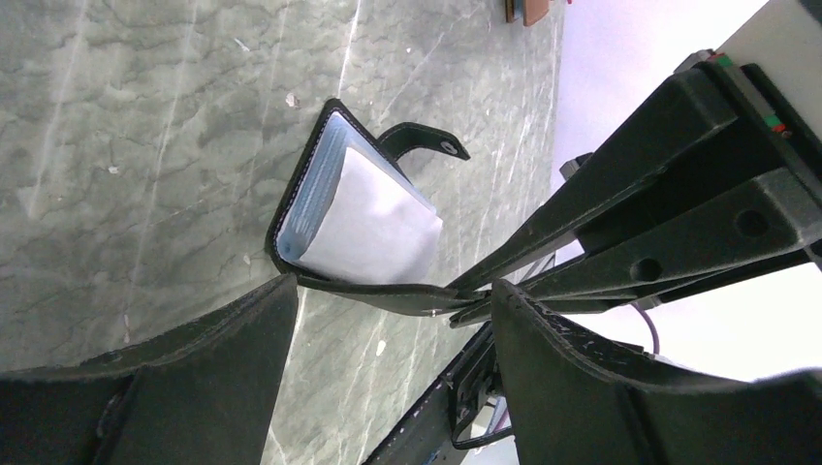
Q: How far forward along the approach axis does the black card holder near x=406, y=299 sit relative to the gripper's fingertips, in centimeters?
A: 0.7
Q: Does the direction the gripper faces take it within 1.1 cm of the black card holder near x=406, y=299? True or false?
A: false
